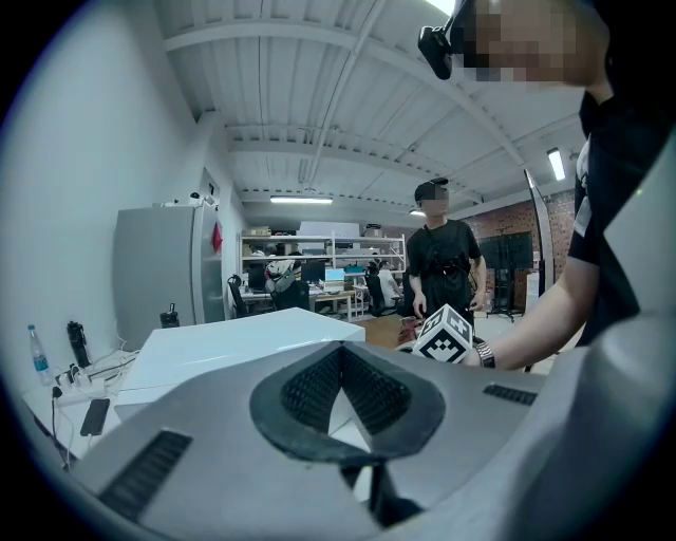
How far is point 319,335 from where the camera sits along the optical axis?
32.3 centimetres

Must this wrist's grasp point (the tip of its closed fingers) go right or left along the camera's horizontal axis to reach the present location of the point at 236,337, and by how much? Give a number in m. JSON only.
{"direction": "left", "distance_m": 0.225}

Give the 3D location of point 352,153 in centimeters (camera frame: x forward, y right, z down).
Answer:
(209.6, 20.9, -166.2)

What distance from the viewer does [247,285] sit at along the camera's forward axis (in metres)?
2.77

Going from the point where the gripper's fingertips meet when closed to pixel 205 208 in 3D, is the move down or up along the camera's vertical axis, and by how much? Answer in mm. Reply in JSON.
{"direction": "up", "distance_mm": 342}

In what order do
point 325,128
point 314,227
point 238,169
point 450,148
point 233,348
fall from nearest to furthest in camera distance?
1. point 233,348
2. point 325,128
3. point 450,148
4. point 238,169
5. point 314,227

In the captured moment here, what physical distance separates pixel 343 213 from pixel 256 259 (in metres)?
2.37

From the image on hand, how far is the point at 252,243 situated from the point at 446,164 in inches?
161.72

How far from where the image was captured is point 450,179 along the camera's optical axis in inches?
104.41

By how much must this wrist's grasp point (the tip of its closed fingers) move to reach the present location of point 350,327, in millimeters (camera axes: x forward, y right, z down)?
(258, 21, 96)

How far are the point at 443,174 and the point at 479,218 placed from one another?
1.84m

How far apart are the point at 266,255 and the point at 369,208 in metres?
2.76

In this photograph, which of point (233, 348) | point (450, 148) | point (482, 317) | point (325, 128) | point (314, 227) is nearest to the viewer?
point (233, 348)

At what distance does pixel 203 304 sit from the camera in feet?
2.03

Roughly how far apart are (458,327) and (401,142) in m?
2.57

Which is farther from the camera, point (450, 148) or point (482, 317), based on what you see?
point (482, 317)

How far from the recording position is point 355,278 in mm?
3669

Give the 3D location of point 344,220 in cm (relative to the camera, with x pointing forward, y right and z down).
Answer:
(398.9, 16.8, -114.5)

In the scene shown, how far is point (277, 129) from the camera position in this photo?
1.58 metres

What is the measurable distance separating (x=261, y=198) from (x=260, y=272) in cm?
165.4

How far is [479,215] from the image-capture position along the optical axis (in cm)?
326.2

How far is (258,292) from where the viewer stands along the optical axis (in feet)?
8.92

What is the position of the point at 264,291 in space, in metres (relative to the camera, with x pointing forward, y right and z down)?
(2.823, -1.385, 0.492)

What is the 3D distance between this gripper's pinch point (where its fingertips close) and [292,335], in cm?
25.7

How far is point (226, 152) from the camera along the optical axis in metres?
1.54

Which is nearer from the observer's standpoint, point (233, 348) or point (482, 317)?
point (233, 348)

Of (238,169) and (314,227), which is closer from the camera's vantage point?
(238,169)
